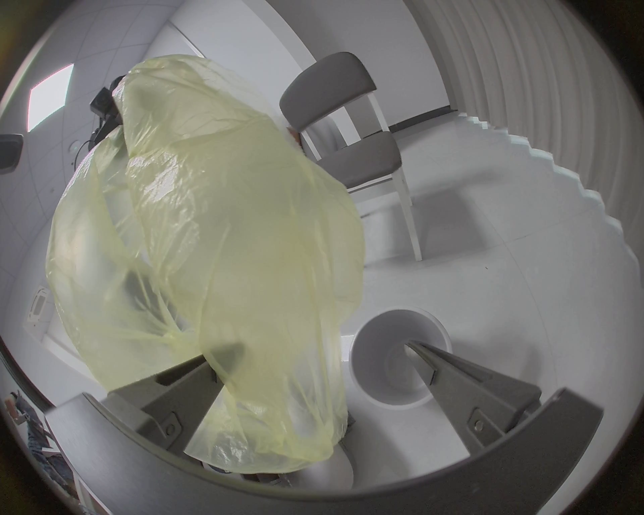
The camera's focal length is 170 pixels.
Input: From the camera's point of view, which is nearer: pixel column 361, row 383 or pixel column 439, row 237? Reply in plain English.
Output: Comparing pixel column 361, row 383 with pixel column 439, row 237, the nearer to the camera is pixel column 361, row 383.
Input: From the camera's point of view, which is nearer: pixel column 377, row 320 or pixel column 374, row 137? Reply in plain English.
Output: Comparing pixel column 377, row 320 with pixel column 374, row 137, the nearer to the camera is pixel column 377, row 320.
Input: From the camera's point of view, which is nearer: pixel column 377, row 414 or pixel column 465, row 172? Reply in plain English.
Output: Comparing pixel column 377, row 414 with pixel column 465, row 172, the nearer to the camera is pixel column 377, row 414.
